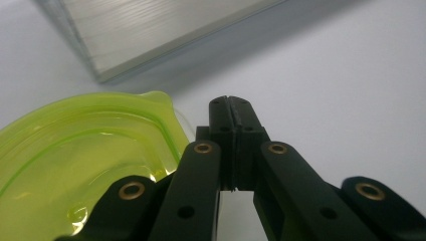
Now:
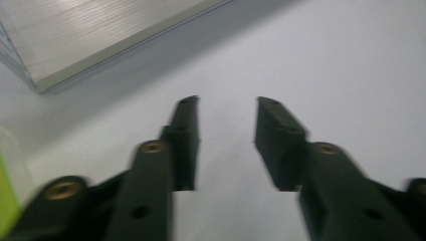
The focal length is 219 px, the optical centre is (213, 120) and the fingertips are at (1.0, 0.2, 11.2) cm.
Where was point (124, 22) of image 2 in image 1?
[179, 19]
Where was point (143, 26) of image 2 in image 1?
[197, 25]
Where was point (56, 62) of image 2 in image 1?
[118, 55]
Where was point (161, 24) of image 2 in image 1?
[214, 24]
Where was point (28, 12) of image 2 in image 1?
[91, 3]
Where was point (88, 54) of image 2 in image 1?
[147, 50]
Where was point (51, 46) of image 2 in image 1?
[113, 39]
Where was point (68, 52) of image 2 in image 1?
[128, 46]
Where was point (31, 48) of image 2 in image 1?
[95, 39]
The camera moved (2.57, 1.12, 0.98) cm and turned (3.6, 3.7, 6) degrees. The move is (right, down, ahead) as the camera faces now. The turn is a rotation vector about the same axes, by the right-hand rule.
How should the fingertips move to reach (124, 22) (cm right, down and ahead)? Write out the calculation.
Match in image 1: (179, 19)
Lens distortion: small
Corrected for the turn = (179, 19) rotated by (-3.6, -3.7, -6) degrees = (156, 39)
Parallax in x = 156 - 124 = 32 px
Pixels from centre = 156 - 213 = -57 px
Depth = (focal length · move right - pixels from centre · move ahead) / parallax = (219 · 2.57 - (-57) · 0.98) / 32 = (562.83 - (-55.86)) / 32 = 618.69 / 32 = 19.3 cm
Right of the camera = (x - centre x) · depth / focal length = (124 - 213) · 19.3 / 219 = -7.8 cm
Down from the camera = (y - centre y) · depth / focal length = (22 - 120) · 19.3 / 219 = -8.6 cm
From the fingertips = (right, down, depth) - fingertips = (-7.8, -8.6, 19.3) - (1.0, 0.2, 11.2) = (-8.8, -8.8, 8.1) cm
Between the fingers? no
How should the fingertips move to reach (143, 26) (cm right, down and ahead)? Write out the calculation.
Match in image 1: (197, 25)
Lens distortion: small
Corrected for the turn = (197, 25) rotated by (-3.6, -3.7, -6) degrees = (174, 43)
Parallax in x = 174 - 143 = 31 px
Pixels from centre = 174 - 213 = -39 px
Depth = (focal length · move right - pixels from centre · move ahead) / parallax = (219 · 2.57 - (-39) · 0.98) / 31 = (562.83 - (-38.22)) / 31 = 601.05 / 31 = 19.4 cm
Right of the camera = (x - centre x) · depth / focal length = (143 - 213) · 19.4 / 219 = -6.2 cm
Down from the camera = (y - centre y) · depth / focal length = (26 - 120) · 19.4 / 219 = -8.3 cm
From the fingertips = (right, down, depth) - fingertips = (-6.2, -8.3, 19.4) - (1.0, 0.2, 11.2) = (-7.2, -8.5, 8.2) cm
Between the fingers? no
